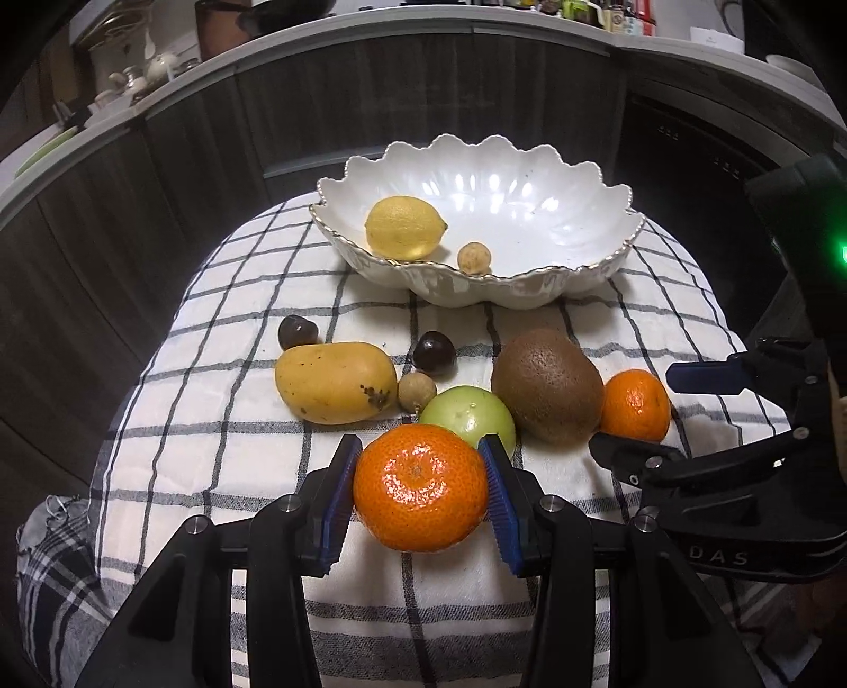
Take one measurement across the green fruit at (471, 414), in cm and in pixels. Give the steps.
True size: about 4.2 cm
Opposite edges: (433, 397), (516, 435)
Size in pixels = sqrt((516 - 433)^2 + (435 - 397)^2) = 91 px
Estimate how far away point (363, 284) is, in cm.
26.5
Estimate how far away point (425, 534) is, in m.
0.085
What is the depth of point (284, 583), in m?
0.048
